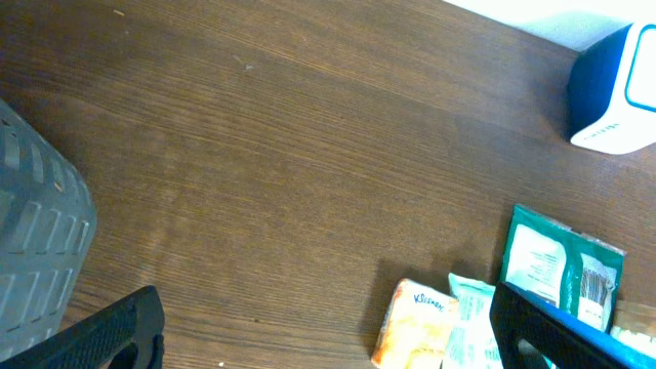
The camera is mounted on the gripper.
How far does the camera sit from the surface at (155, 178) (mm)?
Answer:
approximately 283 millimeters
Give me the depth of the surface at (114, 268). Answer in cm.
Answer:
approximately 26.0 centimeters
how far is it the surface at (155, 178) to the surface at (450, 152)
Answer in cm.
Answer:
approximately 29.2 centimeters
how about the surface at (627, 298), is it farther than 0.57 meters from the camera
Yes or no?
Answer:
no
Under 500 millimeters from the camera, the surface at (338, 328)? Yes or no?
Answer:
yes
